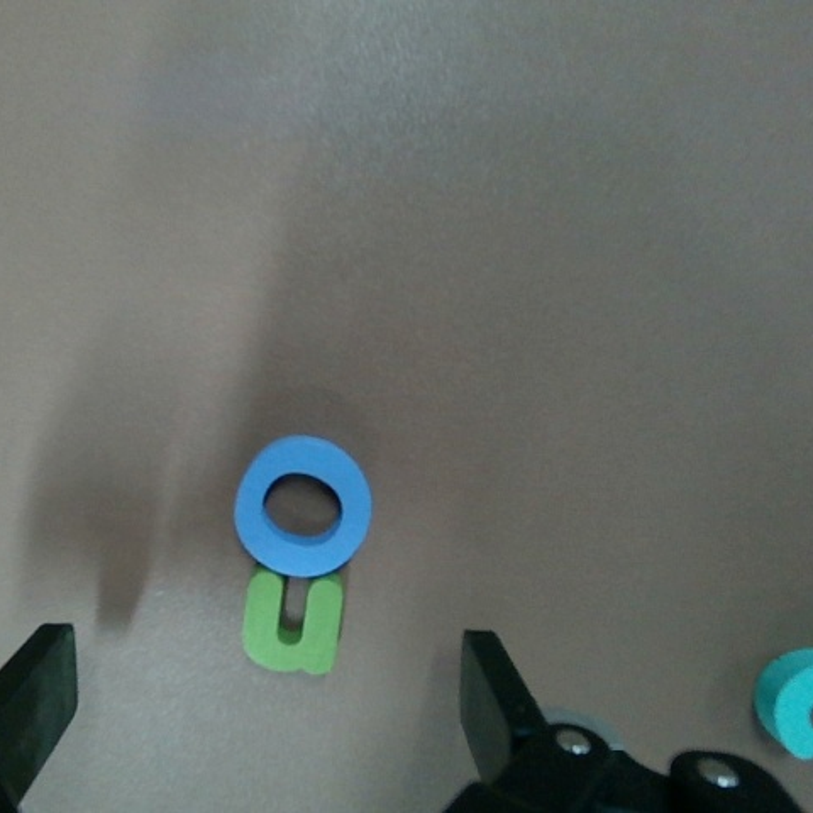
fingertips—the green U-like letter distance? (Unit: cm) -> 0.9 centimetres.
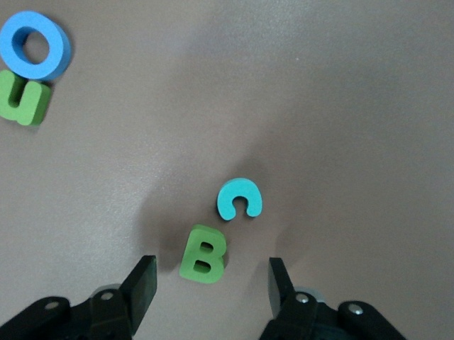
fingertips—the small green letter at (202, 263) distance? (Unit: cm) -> 1.1 centimetres.
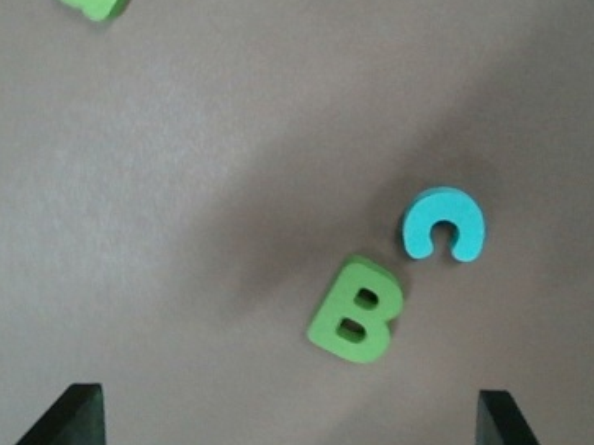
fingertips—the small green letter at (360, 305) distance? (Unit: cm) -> 4.7 centimetres.
